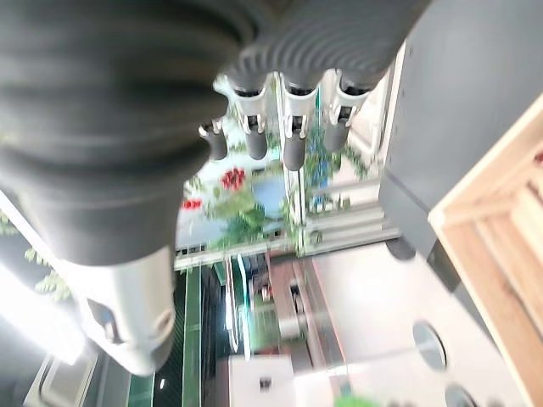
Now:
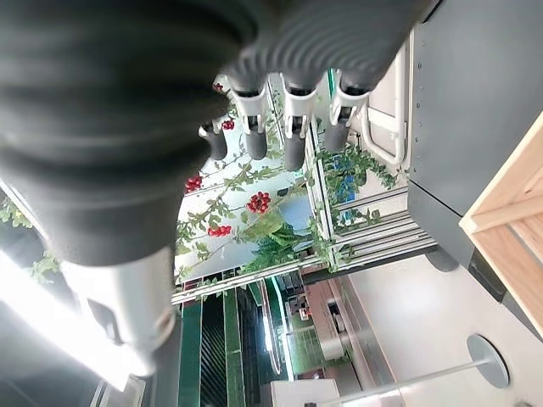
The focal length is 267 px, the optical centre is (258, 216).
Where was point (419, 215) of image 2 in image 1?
[388, 206]
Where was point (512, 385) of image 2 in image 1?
[448, 367]
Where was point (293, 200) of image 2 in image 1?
[267, 180]
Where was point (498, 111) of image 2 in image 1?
[479, 109]
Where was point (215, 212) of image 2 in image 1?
[187, 185]
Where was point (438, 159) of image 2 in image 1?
[413, 153]
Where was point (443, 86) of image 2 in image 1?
[429, 79]
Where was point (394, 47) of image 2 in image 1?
on the gripper
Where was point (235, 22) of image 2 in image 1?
on the gripper
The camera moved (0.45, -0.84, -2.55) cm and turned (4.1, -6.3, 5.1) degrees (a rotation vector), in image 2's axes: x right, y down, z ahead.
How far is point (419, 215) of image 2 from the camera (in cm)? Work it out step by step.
In image 1: (388, 206)
Lens distortion: small
With the camera's turn undone = (388, 206) rotated by (-4.1, 6.3, -5.1) degrees = (426, 211)
Shift in x = 426 - 419 = 7 px, too small to triangulate
Depth by eye: about 88.1 cm
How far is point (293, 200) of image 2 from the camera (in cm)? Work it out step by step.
In image 1: (267, 180)
Lens distortion: small
With the camera's turn undone = (267, 180) rotated by (-4.1, 6.3, -5.1) degrees = (294, 197)
Shift in y = 197 - 200 = -3 px, too small to triangulate
Depth by eye: about 112.4 cm
